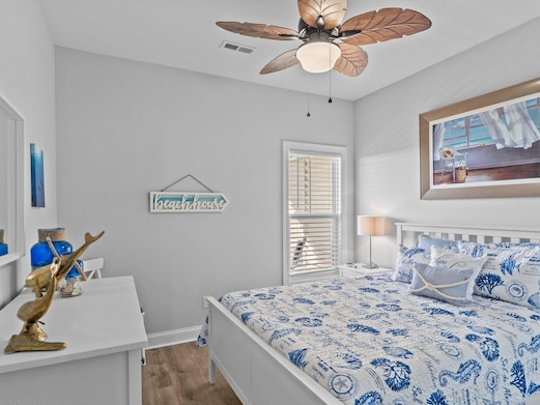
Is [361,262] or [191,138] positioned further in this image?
[361,262]

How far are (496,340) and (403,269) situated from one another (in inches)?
50.4

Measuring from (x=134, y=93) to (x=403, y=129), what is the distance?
2.86 metres

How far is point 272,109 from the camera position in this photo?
4083 millimetres

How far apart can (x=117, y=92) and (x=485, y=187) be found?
3.46 metres

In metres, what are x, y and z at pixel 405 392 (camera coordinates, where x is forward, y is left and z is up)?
(1.42, -0.57, -0.80)

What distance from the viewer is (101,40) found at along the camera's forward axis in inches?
120

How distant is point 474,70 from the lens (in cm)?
309

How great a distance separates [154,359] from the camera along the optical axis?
10.3ft

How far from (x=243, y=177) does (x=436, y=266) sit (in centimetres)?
219

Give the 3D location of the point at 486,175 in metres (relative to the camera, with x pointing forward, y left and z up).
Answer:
(2.96, -1.88, 0.23)

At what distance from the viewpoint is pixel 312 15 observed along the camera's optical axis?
6.26 ft

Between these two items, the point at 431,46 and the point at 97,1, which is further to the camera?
the point at 431,46

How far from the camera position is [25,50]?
2.10 m

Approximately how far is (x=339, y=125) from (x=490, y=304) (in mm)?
2854

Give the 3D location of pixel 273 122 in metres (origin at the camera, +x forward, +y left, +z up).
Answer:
(4.09, -0.04, 0.94)

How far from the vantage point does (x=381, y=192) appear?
4153 millimetres

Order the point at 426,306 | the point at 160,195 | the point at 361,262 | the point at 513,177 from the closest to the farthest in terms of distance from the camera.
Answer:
the point at 426,306, the point at 513,177, the point at 160,195, the point at 361,262

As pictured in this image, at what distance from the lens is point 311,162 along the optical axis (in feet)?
14.4

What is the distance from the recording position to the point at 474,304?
2.35 meters

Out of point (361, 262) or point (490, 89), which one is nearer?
point (490, 89)

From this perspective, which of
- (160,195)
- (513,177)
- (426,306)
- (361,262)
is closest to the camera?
(426,306)

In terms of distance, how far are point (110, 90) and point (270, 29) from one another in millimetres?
1972
